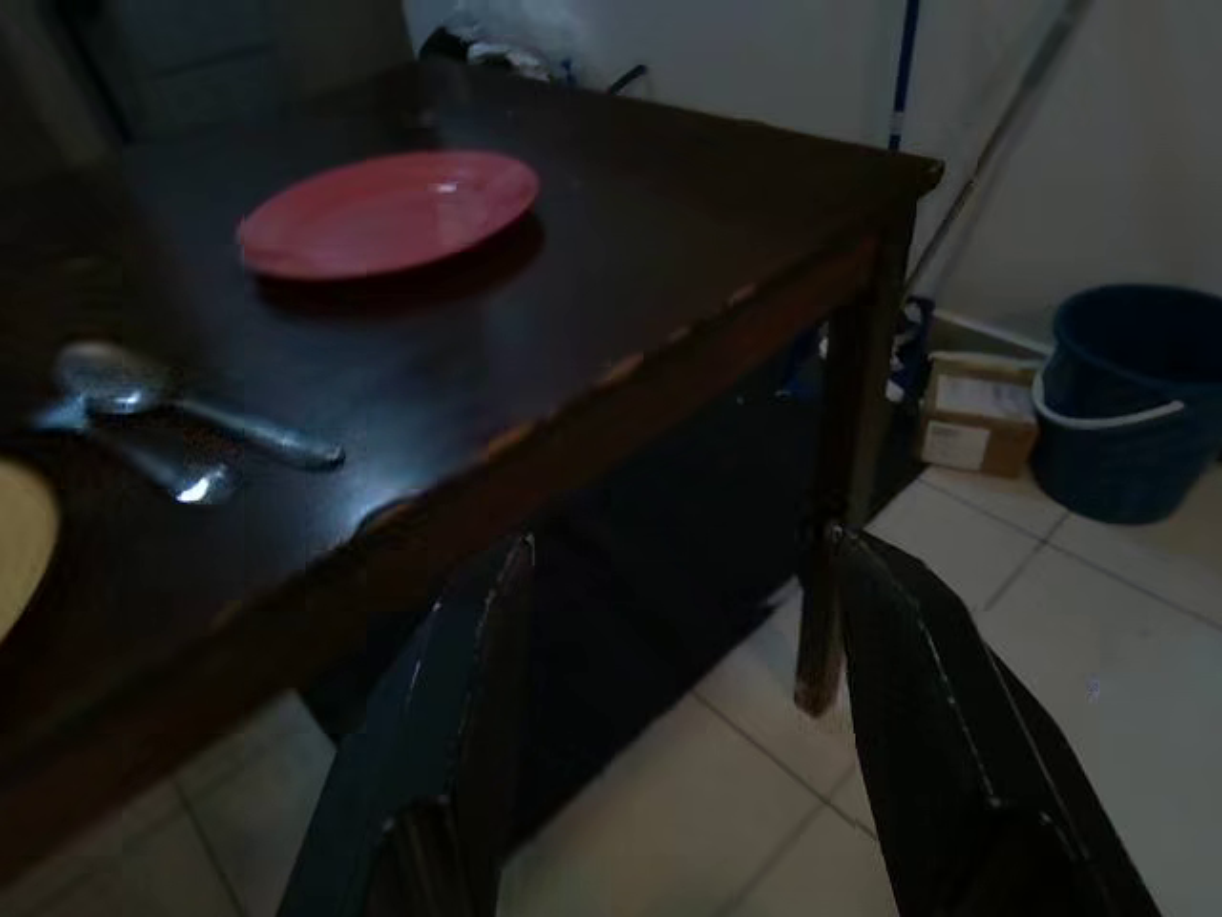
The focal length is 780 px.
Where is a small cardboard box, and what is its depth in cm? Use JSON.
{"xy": [980, 411], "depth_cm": 115.3}
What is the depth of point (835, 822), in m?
0.843
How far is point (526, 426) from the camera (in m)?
0.352
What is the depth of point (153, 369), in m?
0.403
